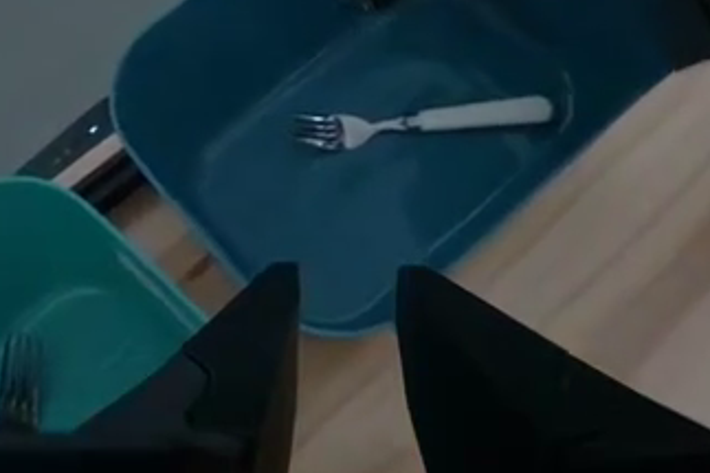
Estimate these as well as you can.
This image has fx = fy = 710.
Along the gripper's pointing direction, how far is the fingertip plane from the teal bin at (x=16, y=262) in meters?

Projected onto the approach axis, the distance from the fingertips to the teal bin at (x=16, y=262) comes to 0.237 m.

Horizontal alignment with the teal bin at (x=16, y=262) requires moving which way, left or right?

Relative to the gripper, the teal bin at (x=16, y=262) is on the left.

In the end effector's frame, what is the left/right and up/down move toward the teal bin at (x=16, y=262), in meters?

The sideways and vertical offset from the gripper's axis to the teal bin at (x=16, y=262) is 0.155 m to the left and 0.111 m down.

